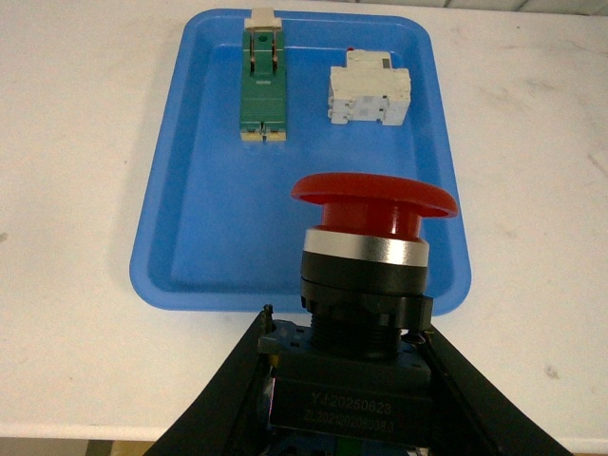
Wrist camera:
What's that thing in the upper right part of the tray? It's a small white block-shaped plastic device that looks like a circuit breaker.
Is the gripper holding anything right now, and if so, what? Yes, it appears to be holding a red mushroom-shaped push button with a silver ring and a black body.
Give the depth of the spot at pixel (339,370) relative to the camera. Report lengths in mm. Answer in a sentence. That's 74 mm.
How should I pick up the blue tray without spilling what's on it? Hold it by opposite edges and keep it level so the loose parts don't slide off.
